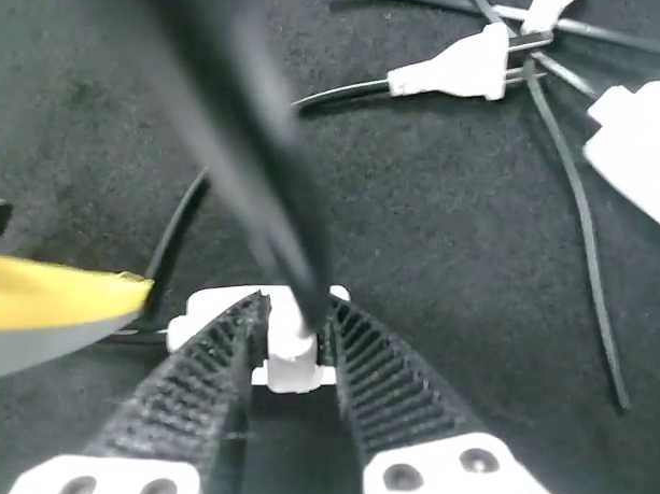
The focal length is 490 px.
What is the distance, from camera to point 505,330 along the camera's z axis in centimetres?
16.2

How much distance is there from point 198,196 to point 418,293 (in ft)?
0.291

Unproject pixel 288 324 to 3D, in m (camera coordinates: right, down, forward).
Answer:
(-0.011, 0.020, 0.124)

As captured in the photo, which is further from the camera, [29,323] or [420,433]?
[29,323]

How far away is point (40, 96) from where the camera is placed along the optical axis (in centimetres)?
20.2

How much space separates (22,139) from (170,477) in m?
0.179

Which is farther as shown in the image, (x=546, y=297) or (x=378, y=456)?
(x=546, y=297)

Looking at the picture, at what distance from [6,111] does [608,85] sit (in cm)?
23.6

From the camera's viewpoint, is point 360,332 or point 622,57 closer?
point 360,332

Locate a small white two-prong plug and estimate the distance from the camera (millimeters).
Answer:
[292, 367], 124 millimeters

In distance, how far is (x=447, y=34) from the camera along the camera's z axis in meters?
0.188

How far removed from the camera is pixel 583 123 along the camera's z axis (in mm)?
174

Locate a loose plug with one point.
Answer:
(463, 69)

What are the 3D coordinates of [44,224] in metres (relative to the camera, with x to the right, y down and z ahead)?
(-0.110, -0.009, 0.189)

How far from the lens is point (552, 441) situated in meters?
0.153

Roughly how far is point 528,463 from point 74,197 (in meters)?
0.186

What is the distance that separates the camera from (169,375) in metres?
0.097

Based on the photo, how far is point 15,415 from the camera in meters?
0.173

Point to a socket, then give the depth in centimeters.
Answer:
(641,152), 15.7 centimeters

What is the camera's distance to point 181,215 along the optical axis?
0.183 metres
